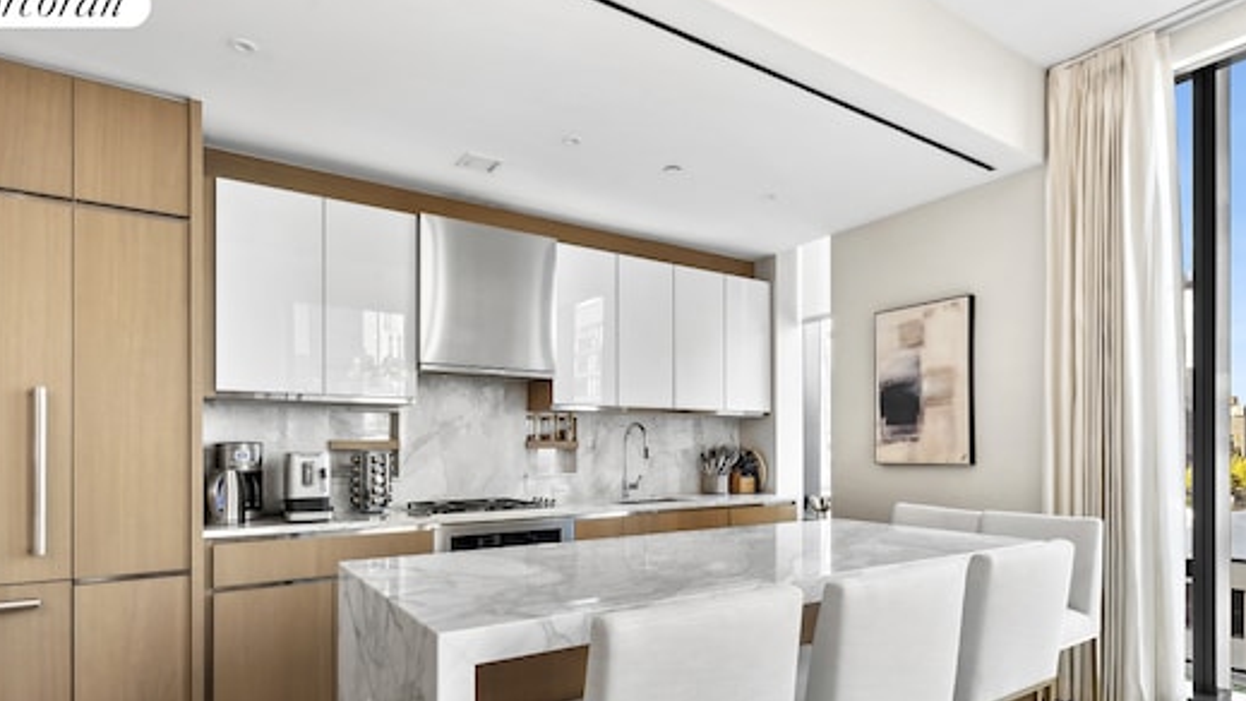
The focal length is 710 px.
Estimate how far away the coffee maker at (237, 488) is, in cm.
322.0
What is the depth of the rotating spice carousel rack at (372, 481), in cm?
364.1
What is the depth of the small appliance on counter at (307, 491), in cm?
328.7
